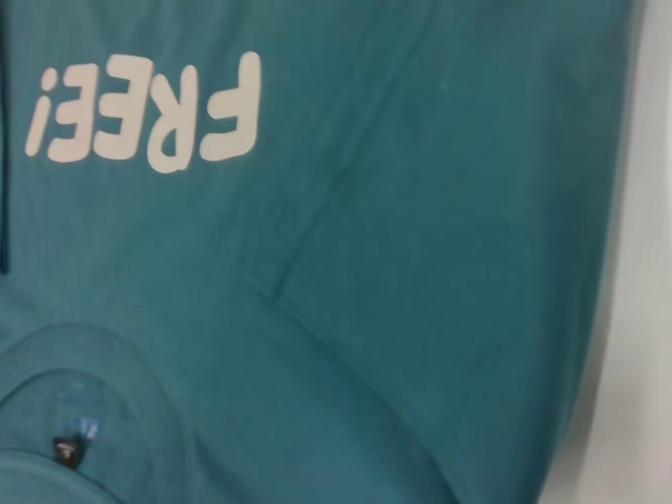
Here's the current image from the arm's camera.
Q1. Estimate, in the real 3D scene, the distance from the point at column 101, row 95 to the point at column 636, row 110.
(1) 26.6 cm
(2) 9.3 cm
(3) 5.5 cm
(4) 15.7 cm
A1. 1

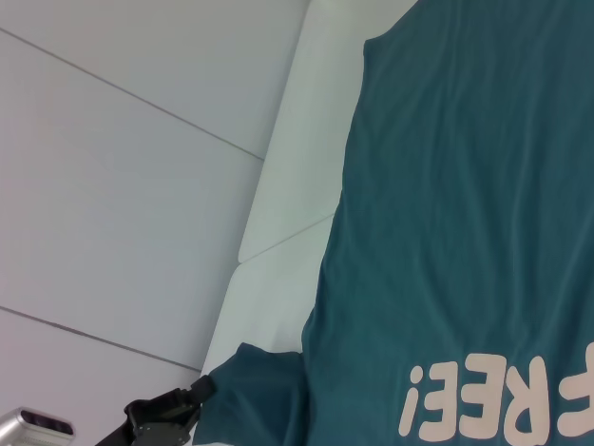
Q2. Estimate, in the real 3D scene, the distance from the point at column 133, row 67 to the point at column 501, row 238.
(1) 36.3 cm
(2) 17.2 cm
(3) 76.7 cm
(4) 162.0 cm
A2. 3

